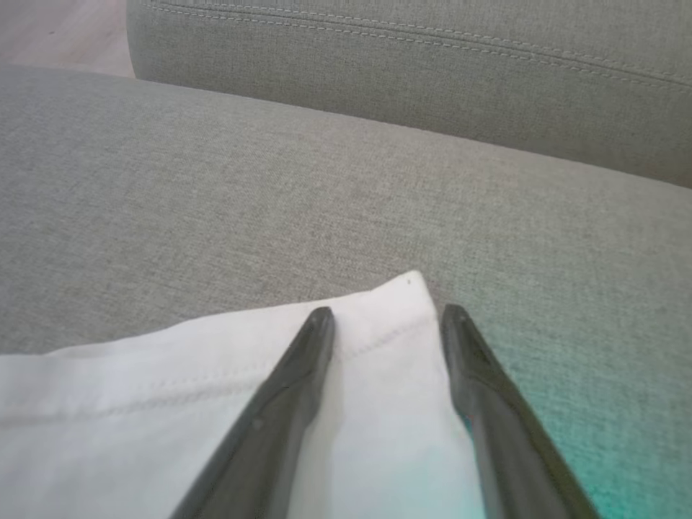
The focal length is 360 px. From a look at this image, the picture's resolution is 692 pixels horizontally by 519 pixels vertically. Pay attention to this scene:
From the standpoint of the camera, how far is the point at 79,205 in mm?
129

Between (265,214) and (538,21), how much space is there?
9.29 inches

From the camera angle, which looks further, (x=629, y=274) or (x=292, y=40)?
(x=292, y=40)

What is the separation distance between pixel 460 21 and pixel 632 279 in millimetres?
222

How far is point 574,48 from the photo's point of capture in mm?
226

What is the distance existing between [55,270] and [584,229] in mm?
167

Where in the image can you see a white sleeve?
(135, 403)

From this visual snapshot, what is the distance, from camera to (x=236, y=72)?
12.04 inches

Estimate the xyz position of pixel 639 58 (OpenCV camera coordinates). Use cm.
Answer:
(18.9, -13.2, 21.6)

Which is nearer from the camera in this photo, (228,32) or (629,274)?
(629,274)

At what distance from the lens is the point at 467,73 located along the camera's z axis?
0.828 ft

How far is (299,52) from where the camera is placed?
0.284 m

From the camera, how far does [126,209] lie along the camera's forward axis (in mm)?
125

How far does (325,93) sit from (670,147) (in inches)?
10.12

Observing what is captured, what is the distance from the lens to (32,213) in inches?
5.14

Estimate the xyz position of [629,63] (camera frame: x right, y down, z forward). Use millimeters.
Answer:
(184, -129, 218)

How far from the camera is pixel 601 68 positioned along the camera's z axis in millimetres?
224

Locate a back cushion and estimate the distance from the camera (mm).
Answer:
(460, 80), 256 mm

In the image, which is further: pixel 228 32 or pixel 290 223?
pixel 228 32
